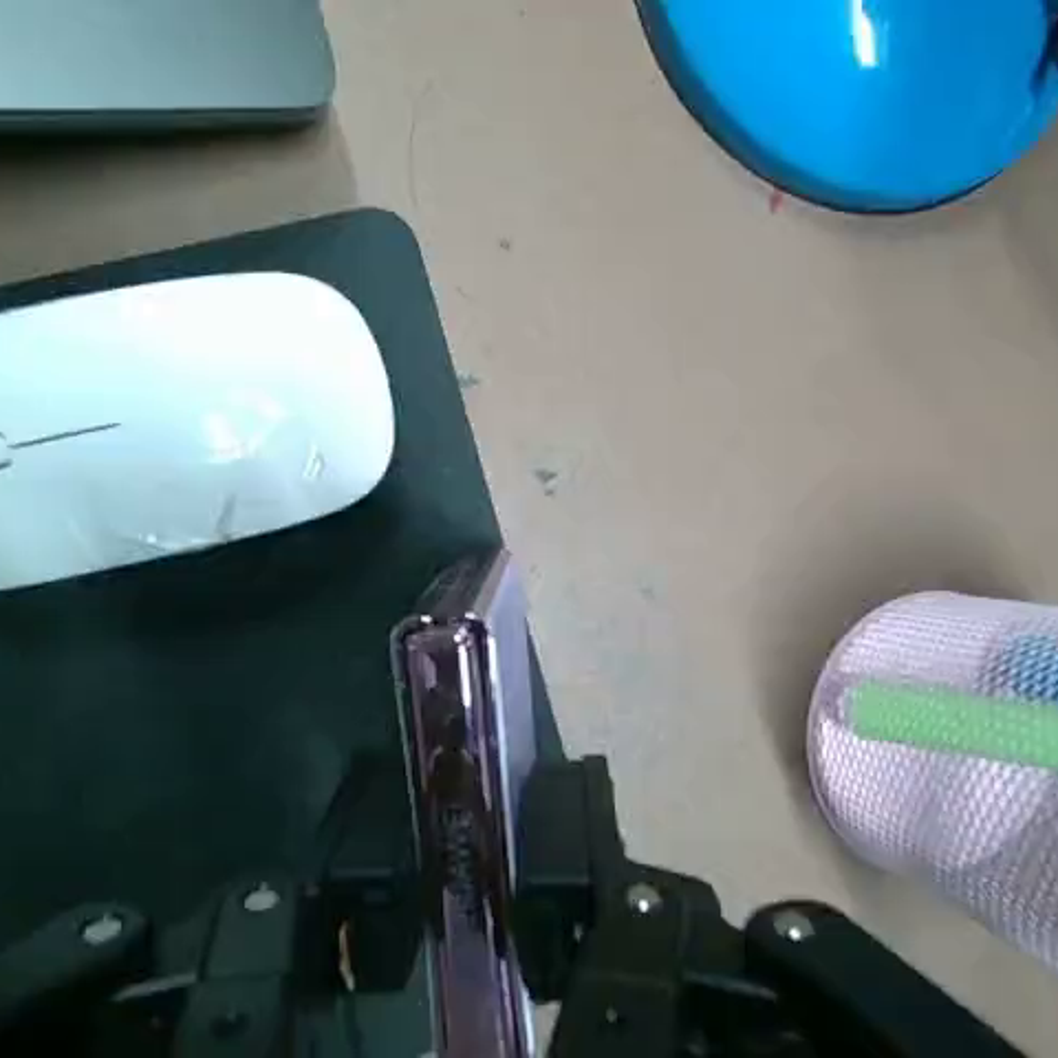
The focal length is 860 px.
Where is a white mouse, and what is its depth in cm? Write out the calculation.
Position in the image: (117, 428)
Edges: (93, 294), (151, 559)
Span in the image = sqrt((151 - 93)^2 + (559 - 294)^2) = 271 px
Physical span: about 5.6 cm
Distance = focal length * physical span / span in the image = 860 * 5.6 / 271 = 17.8 cm
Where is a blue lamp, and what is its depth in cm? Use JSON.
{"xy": [862, 104], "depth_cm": 23.2}
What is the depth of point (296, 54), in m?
0.184
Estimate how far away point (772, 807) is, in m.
0.237
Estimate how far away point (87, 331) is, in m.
0.176
